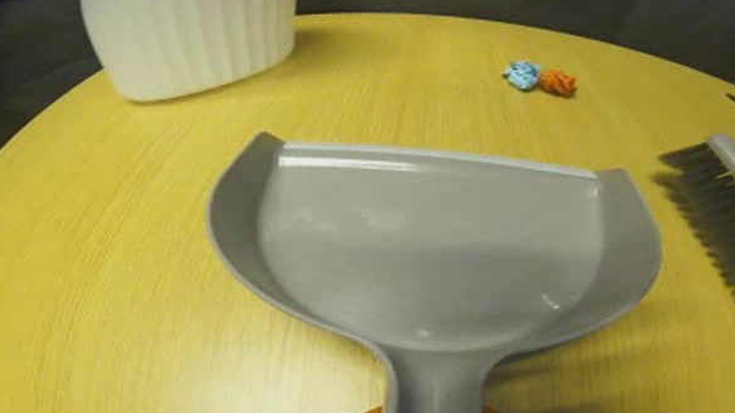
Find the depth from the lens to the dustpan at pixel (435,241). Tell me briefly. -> That's 20.1 cm.
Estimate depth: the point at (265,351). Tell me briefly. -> Estimated at 17.0 cm.
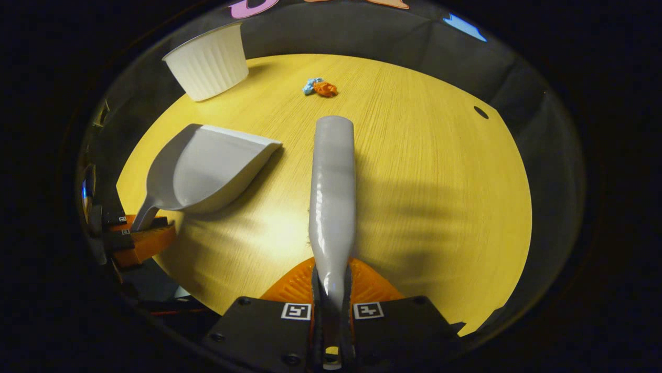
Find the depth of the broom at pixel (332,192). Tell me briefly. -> That's 11.1 cm.
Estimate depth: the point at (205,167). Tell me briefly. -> Estimated at 18.3 cm.
